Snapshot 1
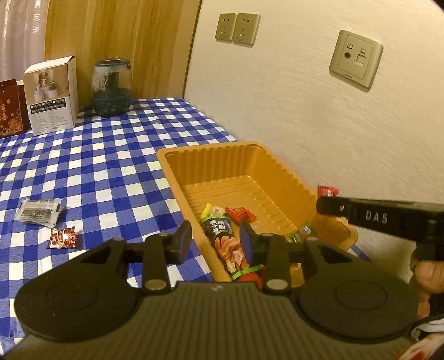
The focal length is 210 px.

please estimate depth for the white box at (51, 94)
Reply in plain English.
Depth: 36.5 cm.
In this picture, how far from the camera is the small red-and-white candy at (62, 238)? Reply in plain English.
The depth is 21.3 cm.
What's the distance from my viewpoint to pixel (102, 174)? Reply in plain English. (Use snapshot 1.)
Its depth is about 34.4 cm.
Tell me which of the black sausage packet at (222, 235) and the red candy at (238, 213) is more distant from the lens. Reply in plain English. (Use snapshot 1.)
Probably the red candy.
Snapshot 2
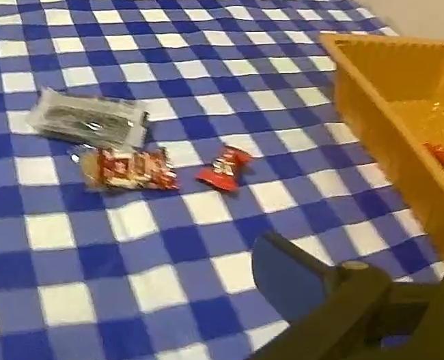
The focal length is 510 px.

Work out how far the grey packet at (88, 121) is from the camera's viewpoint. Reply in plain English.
It's roughly 36.5 cm from the lens.
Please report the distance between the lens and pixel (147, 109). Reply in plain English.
Around 42.1 cm.
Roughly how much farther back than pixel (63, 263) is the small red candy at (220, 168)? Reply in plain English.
Roughly 7.6 cm farther from the camera.
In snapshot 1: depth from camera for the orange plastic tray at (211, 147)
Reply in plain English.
Roughly 36.0 cm from the viewpoint.
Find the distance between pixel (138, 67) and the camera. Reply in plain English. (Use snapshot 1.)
The camera is 58.7 cm from pixel (138, 67).
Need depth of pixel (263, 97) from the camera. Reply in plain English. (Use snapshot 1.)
44.6 cm.
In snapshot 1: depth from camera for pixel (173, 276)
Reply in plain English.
Roughly 22.7 cm from the viewpoint.
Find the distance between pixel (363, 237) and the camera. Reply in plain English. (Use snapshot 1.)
I'd say 29.8 cm.
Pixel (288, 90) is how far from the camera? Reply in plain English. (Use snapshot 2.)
About 49.5 cm from the camera.
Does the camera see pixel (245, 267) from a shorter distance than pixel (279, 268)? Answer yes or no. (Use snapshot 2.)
no
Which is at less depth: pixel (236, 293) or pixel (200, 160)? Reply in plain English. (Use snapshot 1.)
Pixel (236, 293), I think.
